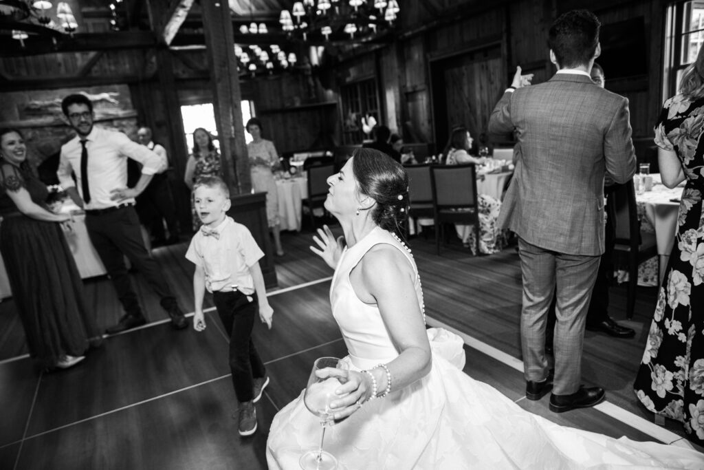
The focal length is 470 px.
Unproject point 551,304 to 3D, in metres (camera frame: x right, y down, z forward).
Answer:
(1.23, 0.43, 2.88)

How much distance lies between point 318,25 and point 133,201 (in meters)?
4.49

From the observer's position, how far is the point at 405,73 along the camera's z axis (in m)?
10.6

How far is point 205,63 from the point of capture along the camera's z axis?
454 inches

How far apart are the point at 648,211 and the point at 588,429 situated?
177 centimetres

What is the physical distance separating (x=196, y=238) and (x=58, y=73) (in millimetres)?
9650

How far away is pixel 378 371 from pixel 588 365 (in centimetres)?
212

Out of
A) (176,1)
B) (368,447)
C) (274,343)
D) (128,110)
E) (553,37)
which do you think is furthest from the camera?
(128,110)

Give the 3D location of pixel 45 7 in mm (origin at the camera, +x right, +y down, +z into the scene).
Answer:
(-3713, -2744, 5641)

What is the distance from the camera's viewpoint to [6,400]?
3.06 meters

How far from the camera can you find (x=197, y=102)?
38.3ft

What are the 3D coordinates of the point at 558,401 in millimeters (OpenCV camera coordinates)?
(1004, 808, 2266)

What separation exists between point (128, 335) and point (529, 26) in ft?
23.6

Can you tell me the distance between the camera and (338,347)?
3.23 m

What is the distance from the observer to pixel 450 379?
58.1 inches

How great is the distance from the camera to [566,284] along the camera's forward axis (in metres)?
2.12

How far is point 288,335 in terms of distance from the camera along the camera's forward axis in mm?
3527

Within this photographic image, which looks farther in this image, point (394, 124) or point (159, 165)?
point (394, 124)

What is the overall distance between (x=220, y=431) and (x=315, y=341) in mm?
1043

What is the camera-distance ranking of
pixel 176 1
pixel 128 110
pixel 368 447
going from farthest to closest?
1. pixel 128 110
2. pixel 176 1
3. pixel 368 447

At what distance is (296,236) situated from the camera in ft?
23.0

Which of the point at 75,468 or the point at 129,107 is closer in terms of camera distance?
the point at 75,468

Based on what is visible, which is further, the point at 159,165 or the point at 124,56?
the point at 124,56
